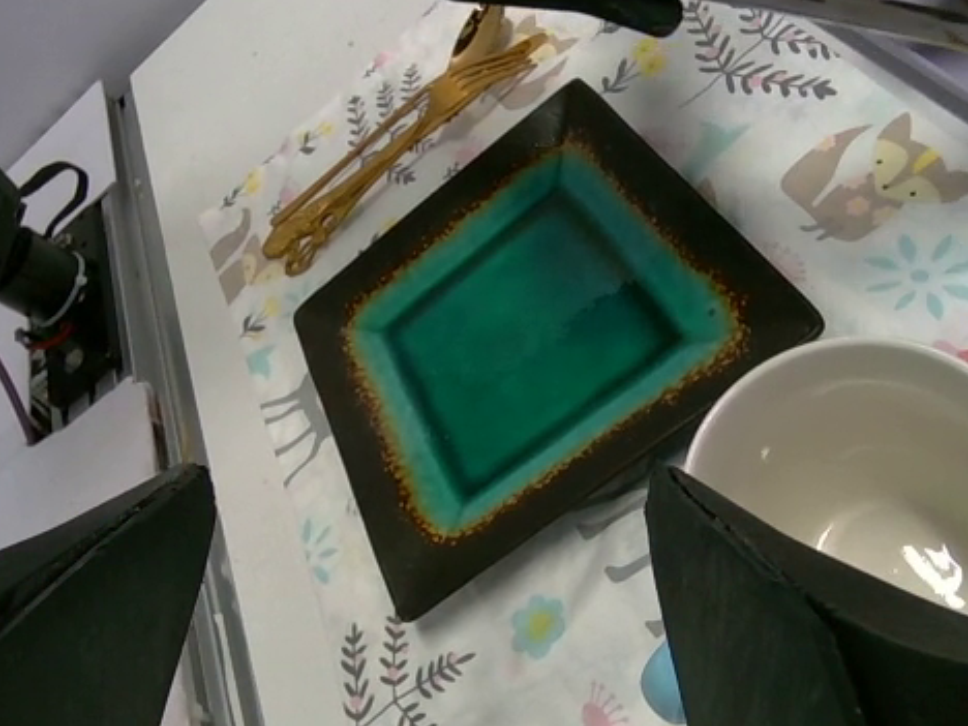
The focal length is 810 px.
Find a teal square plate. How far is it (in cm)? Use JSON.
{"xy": [567, 305], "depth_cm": 38.3}
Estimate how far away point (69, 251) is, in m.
0.64
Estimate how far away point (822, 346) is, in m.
0.21
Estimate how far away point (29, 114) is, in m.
0.84
